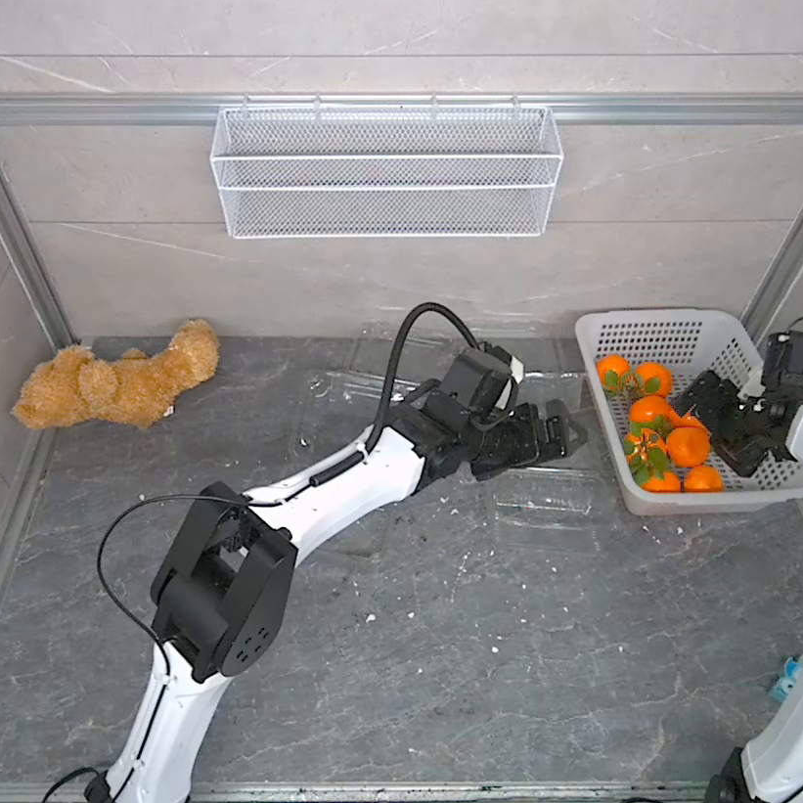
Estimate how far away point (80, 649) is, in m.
0.894
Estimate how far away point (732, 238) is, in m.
1.112
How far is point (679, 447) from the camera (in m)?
1.004
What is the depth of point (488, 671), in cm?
87.6
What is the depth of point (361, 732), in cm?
83.2
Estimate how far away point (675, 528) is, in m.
1.004
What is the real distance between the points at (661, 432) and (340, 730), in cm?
60.8
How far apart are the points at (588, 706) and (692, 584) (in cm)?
23.0
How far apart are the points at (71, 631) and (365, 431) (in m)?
0.516
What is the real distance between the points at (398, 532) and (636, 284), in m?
0.580
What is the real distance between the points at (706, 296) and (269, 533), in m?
0.967
